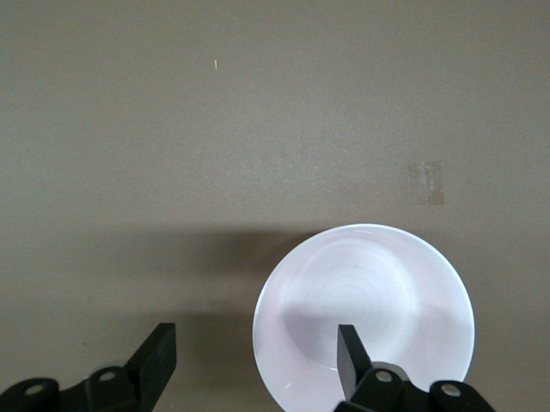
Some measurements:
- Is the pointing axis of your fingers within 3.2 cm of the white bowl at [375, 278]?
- No
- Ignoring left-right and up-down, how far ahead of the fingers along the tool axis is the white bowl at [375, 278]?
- About 5.7 cm, forward only.
